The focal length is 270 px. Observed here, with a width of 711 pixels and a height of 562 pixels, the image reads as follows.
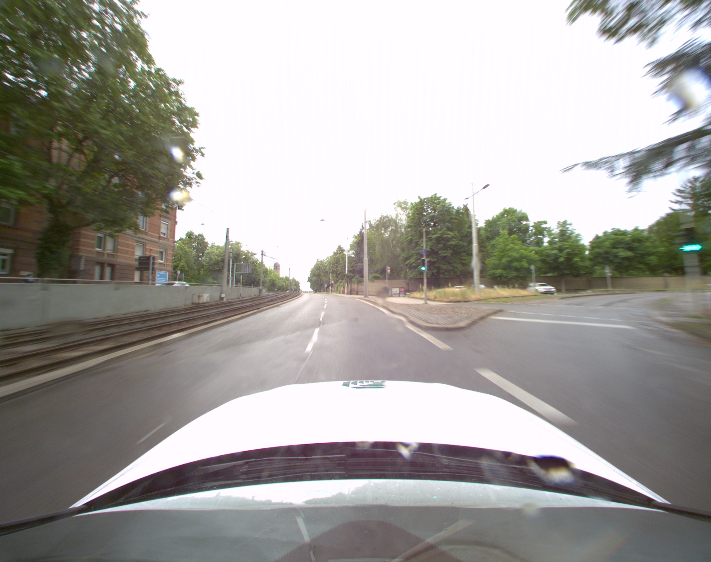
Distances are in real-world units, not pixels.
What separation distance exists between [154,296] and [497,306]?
21092 millimetres

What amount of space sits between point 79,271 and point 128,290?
1628 cm

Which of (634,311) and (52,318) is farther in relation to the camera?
(52,318)

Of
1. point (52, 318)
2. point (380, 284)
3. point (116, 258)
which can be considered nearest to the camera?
point (52, 318)

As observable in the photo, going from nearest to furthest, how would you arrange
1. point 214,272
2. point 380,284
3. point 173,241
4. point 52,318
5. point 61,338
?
point 61,338
point 52,318
point 173,241
point 380,284
point 214,272

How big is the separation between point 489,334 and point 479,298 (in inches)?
506

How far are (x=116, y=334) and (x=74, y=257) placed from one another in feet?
63.8

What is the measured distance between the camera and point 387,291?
44812 mm

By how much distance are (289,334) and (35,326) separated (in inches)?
413

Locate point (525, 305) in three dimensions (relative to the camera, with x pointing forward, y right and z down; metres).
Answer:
(14.09, 8.75, 1.33)

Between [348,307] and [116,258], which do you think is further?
[116,258]

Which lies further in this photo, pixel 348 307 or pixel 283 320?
pixel 348 307

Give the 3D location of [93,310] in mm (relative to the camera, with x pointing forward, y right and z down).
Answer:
(13231, -13281, 1510)

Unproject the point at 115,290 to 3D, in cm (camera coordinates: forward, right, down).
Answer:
(1455, -1342, 60)

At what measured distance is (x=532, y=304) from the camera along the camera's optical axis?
1451 centimetres

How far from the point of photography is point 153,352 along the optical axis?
20.2ft

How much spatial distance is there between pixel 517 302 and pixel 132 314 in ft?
70.4

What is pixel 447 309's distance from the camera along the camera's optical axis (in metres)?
11.8

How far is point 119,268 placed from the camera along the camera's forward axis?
94.7 feet

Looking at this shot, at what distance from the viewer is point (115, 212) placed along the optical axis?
1994 centimetres

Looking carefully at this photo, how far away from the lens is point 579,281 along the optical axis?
1516 inches

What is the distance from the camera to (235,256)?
69.3 m

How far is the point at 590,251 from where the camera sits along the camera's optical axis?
119 ft
